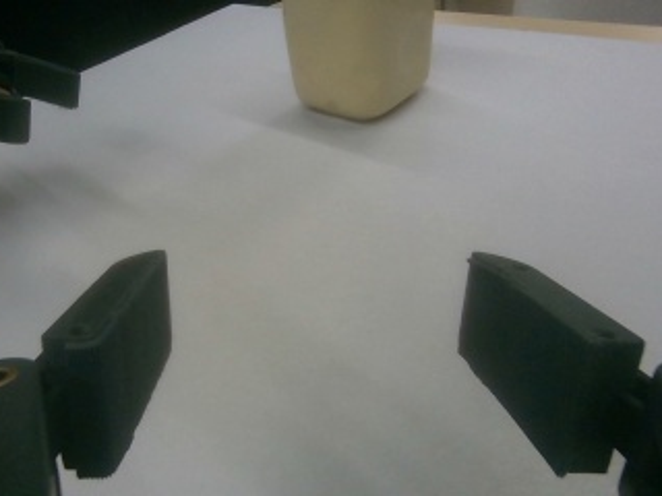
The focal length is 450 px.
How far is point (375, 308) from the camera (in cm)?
20.0
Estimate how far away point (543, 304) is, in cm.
7.4
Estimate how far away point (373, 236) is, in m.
0.23
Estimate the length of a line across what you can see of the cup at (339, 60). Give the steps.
Real size ≈ 9.9 cm
Opposite edges: (290, 60), (429, 60)
Size in the image = 429 - 290 = 139 px
